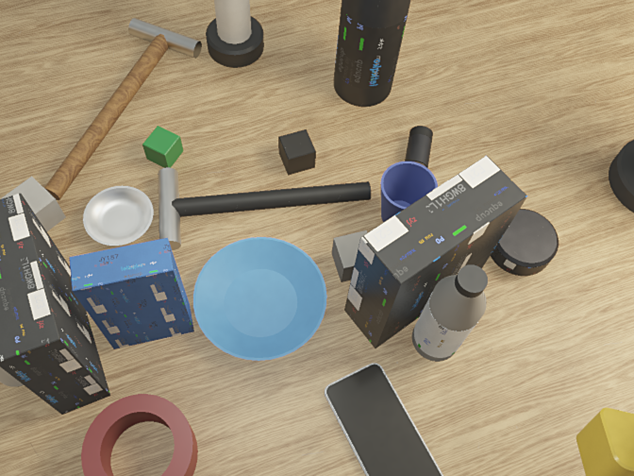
* **nearest pick (the box at pixel (33, 306), the hammer at pixel (242, 201)):** the box
* **distance from camera to the bottle at pixel (451, 314):** 67.4 cm
* **the spot at (591, 152) depth estimate:** 94.7 cm
* **estimated 3D distance, the spot at (200, 271) to the box at pixel (33, 306):** 26.4 cm
* **real distance the hammer at pixel (242, 201) to the bottle at pixel (451, 314):** 32.0 cm
* **closer to camera (the spot at (200, 271) vs the spot at (5, 464)):** the spot at (5, 464)
* **far object the spot at (445, 208) vs the spot at (222, 7):** the spot at (222, 7)
